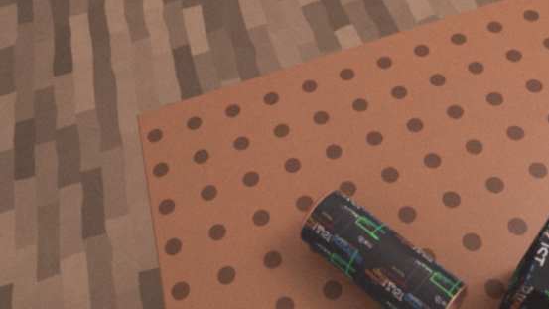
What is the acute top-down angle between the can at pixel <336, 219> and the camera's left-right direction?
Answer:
44°
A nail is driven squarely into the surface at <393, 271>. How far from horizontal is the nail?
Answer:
77°
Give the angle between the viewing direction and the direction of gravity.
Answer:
31°
